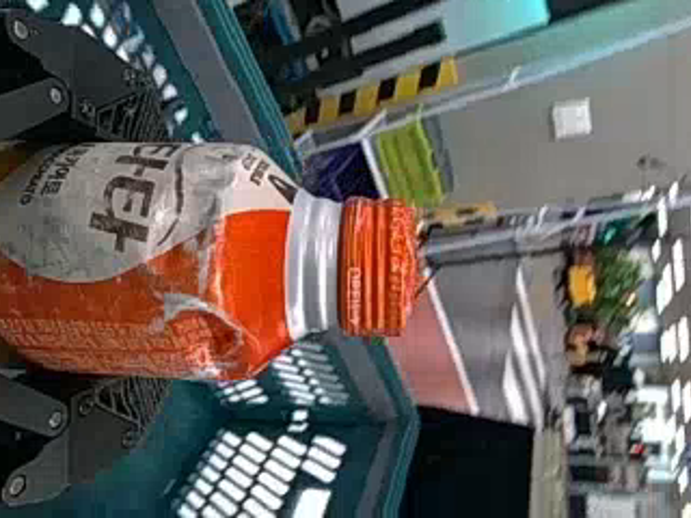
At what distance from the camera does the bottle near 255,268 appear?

About 0.11 m from the camera.

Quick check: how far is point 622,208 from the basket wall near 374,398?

roughly 1.58 m

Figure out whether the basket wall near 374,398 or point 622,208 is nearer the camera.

Should be the basket wall near 374,398.

